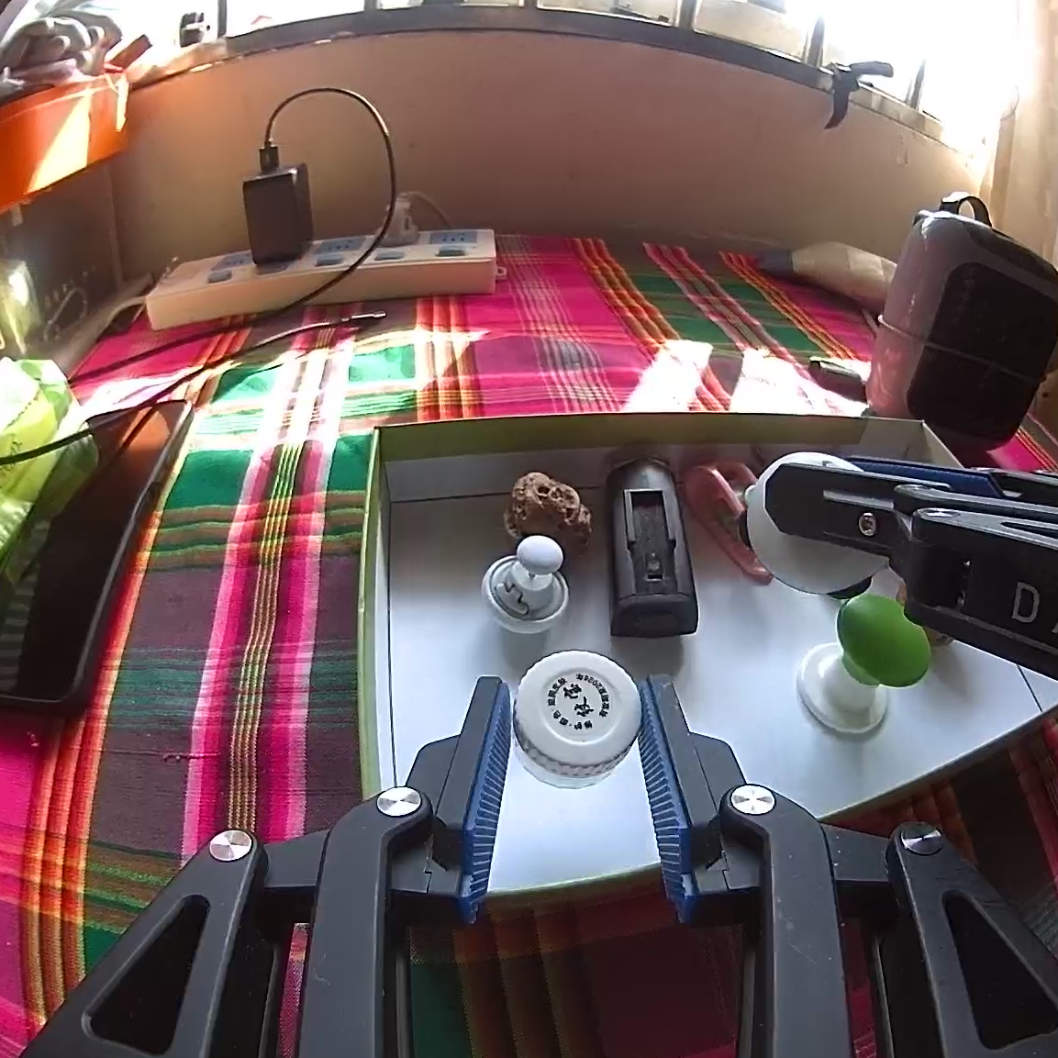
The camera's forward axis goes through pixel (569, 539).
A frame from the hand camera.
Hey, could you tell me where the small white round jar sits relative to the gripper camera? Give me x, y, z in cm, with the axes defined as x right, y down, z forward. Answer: 0.1, 3.5, 10.9
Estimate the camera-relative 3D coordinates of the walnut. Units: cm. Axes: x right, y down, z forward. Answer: -0.8, -1.3, 17.1
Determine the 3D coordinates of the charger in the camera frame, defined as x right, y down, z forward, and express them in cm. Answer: -19.3, -21.8, 28.8
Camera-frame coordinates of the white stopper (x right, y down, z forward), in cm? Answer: -1.3, 1.1, 15.8
